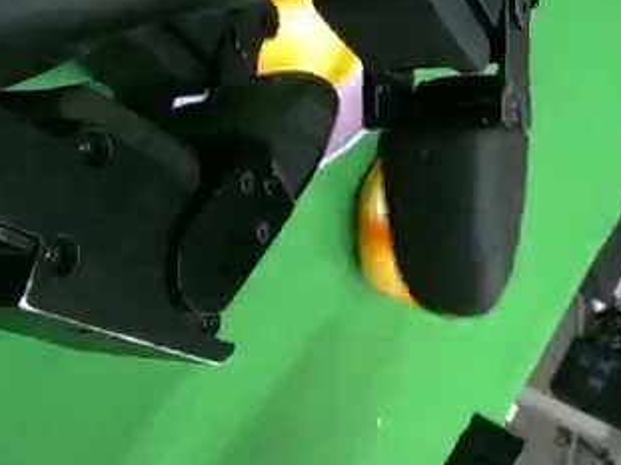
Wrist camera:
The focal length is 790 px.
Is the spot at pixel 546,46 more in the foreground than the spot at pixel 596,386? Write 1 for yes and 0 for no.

1

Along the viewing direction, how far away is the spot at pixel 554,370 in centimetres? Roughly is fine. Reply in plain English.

Along the camera's viewing axis, the spot at pixel 554,370 is 254 centimeters out.

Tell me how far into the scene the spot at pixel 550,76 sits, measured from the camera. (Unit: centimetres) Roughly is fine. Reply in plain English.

Seen from the camera, the spot at pixel 550,76 lies at a depth of 53 centimeters.

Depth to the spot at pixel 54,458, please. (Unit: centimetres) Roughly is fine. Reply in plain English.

The spot at pixel 54,458 is at a depth of 33 centimeters.

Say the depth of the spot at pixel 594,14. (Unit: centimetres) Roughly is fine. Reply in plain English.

The spot at pixel 594,14 appears at a camera distance of 55 centimeters.

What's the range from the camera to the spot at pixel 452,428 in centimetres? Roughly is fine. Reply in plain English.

The distance between the lens and the spot at pixel 452,428 is 58 centimeters.

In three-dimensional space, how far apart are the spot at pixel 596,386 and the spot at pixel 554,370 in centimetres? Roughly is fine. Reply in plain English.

The real-world distance between the spot at pixel 596,386 and the spot at pixel 554,370 is approximately 14 centimeters.

